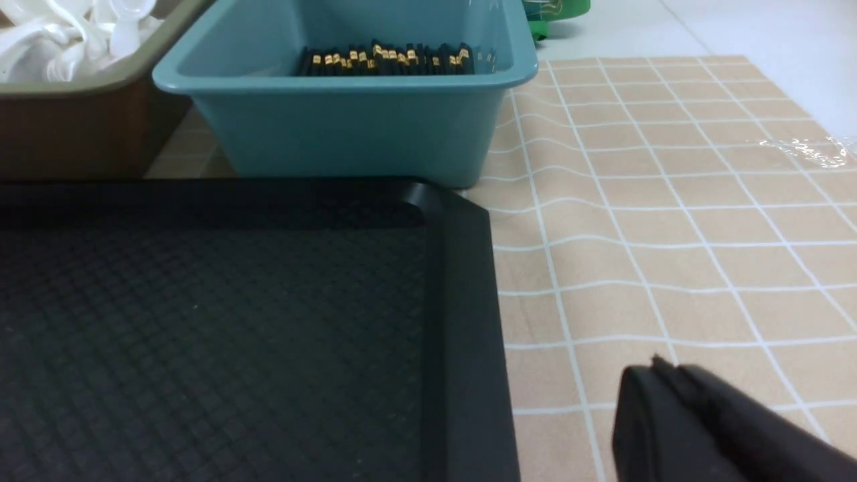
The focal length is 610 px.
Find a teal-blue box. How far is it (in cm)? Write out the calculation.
Pixel: (348, 127)
Edges: (180, 94), (504, 94)
Span in the image = 504 - 180 = 324 px
Actual span ≈ 18.8 cm
Depth = focal length * actual span / span in the image = 610 * 18.8 / 324 = 35.4 cm
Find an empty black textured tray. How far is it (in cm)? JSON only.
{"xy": [200, 322], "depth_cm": 32.5}
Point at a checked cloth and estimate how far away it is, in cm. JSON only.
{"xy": [670, 221], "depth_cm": 39.1}
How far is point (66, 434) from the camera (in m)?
0.27
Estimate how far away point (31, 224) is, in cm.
39.6
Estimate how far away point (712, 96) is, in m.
0.53
